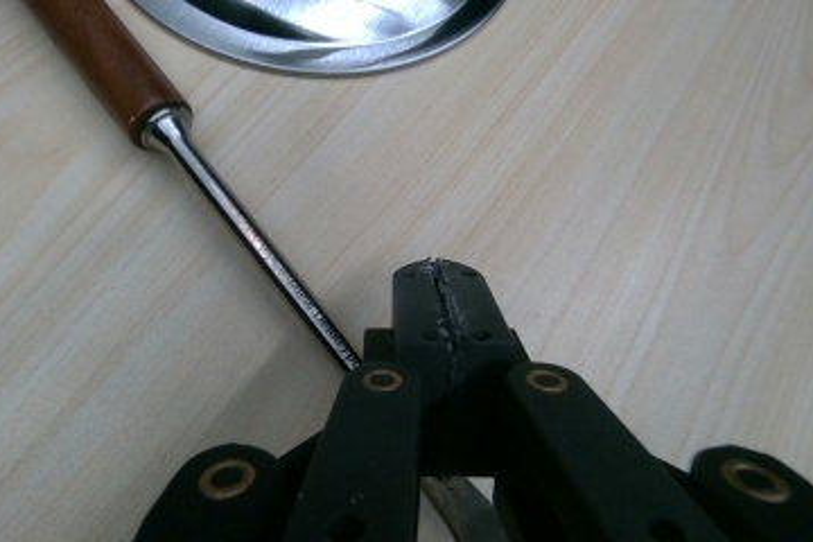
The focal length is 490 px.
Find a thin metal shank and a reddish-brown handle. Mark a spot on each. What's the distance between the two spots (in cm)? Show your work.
Thin metal shank: pixel (165, 138), depth ≈ 12.2 cm
Reddish-brown handle: pixel (129, 84), depth ≈ 12.2 cm
Difference across the image ≈ 1.6 cm
Depth difference = 12.2 − 12.2 = 0.0 cm
Total distance = √(difference across the image² + depth difference²) = √(1.6² + 0.0²) = 1.6 cm
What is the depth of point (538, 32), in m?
0.165
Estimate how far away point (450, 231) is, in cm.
13.9
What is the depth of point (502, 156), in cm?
14.9
